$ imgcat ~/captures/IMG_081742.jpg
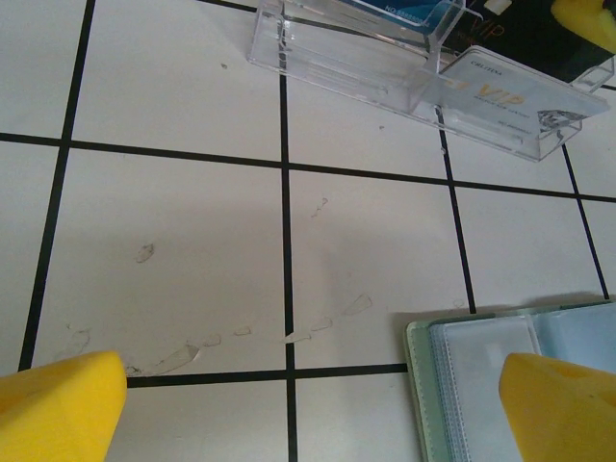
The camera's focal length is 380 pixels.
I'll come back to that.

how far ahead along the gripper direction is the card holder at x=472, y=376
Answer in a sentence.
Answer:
Along the gripper's pointing direction, the card holder at x=472, y=376 lies ahead of the fingertips by 2.3 in.
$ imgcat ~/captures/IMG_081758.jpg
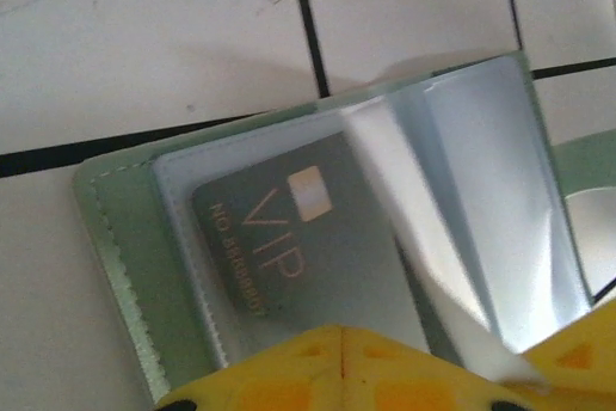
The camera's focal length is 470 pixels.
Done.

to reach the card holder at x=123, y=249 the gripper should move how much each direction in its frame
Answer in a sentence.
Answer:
The end effector reaches the card holder at x=123, y=249 with its fingertips after moving 1.6 in to the left, 0.8 in up and 0.2 in forward.
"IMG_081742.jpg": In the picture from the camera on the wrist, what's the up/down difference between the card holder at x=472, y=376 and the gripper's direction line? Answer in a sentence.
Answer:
Relative to where the jaws point in the wrist view, the card holder at x=472, y=376 is 2.5 in down.
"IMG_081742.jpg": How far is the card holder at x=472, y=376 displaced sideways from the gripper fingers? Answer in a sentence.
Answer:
The lateral offset of the card holder at x=472, y=376 from the gripper fingertips is 2.9 in to the right.
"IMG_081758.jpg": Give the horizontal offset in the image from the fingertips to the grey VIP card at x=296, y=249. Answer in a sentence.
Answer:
The side-to-side move that centers the gripper on the grey VIP card at x=296, y=249 is 0.3 in to the left.
